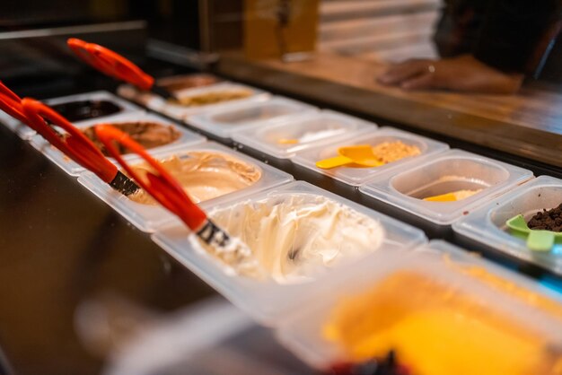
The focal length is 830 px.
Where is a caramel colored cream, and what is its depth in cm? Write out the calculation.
Location: (203, 175)
Edge pixels: (129, 196), (260, 171)
Span in pixels = sqrt((260 - 129)^2 + (196 - 171)^2) = 133 px
Actual span ≈ 11.7 cm
Distance = focal length * actual span / span in pixels = 830 * 11.7 / 133 = 73.0 cm
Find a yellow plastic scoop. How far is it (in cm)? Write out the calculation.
Location: (352, 157)
Edge pixels: (316, 161), (375, 155)
Span in pixels = sqrt((375 - 316)^2 + (161 - 155)^2) = 59 px
Actual span ≈ 5.2 cm
Distance = focal length * actual span / span in pixels = 830 * 5.2 / 59 = 73.2 cm
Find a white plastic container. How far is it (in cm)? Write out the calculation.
Location: (271, 292)
Edge pixels: (188, 267), (425, 238)
Span in pixels = sqrt((425 - 188)^2 + (267 - 238)^2) = 239 px
Actual span ≈ 15.6 cm
Distance = focal length * actual span / span in pixels = 830 * 15.6 / 239 = 54.2 cm
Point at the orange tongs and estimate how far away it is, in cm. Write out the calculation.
Location: (163, 187)
Edge pixels: (99, 124), (226, 246)
Span in pixels = sqrt((226 - 99)^2 + (246 - 124)^2) = 176 px
Actual span ≈ 12.1 cm
Distance = focal length * actual span / span in pixels = 830 * 12.1 / 176 = 57.1 cm
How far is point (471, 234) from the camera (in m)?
0.588
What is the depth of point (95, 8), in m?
1.041
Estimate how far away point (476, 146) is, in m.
0.741
